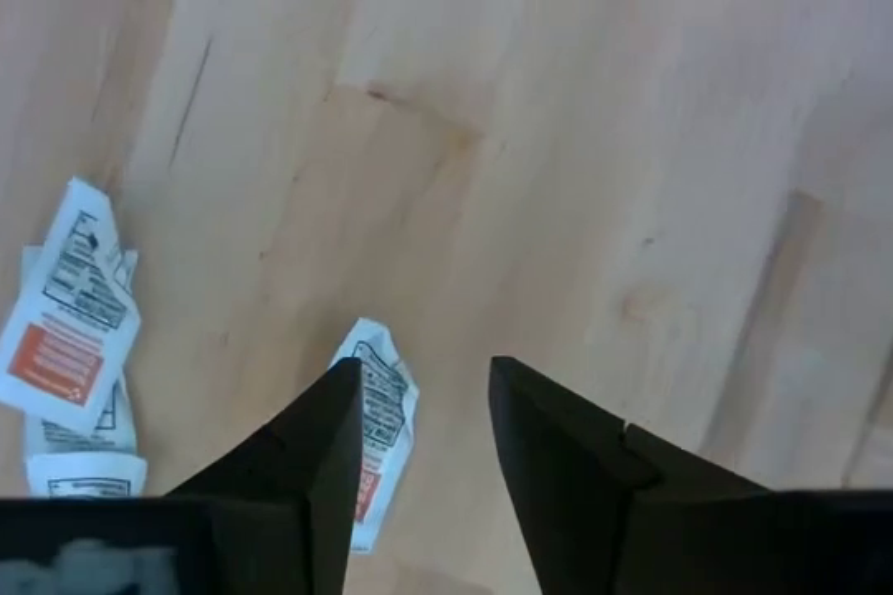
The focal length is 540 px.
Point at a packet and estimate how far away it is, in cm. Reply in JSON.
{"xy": [377, 433], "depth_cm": 14.9}
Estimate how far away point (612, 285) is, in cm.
15.0
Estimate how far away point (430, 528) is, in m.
0.154
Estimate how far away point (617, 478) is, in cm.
6.2
